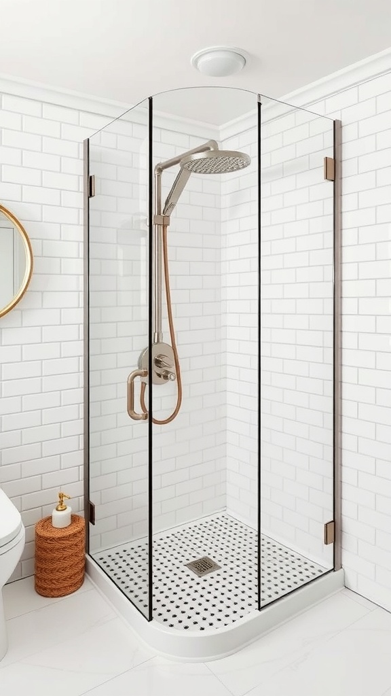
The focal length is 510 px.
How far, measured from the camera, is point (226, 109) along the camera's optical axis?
1.89m

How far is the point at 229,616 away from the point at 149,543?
1.44 ft

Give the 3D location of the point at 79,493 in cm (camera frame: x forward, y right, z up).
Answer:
(258, -59, -74)

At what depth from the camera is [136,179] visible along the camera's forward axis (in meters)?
1.97

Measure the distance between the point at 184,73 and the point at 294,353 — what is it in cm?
129

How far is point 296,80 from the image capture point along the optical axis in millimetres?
2271

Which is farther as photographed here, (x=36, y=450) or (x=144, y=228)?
(x=36, y=450)

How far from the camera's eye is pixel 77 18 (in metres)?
1.78

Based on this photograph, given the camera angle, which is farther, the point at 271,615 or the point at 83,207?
the point at 83,207

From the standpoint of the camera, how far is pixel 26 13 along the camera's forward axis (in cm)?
174

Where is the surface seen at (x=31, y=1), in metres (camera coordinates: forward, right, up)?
(1.67, -0.54, 1.14)

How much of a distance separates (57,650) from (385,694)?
3.94 ft

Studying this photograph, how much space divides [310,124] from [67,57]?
3.39 feet

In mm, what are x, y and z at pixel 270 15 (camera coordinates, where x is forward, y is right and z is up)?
(1762, 261, 1156)

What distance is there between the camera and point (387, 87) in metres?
2.07

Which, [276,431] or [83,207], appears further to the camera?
[83,207]

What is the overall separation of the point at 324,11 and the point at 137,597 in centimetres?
232

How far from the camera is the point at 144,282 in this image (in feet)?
6.40

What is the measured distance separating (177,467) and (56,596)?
0.91 m

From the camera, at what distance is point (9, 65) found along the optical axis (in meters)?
2.13

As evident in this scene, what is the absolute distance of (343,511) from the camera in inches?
92.4
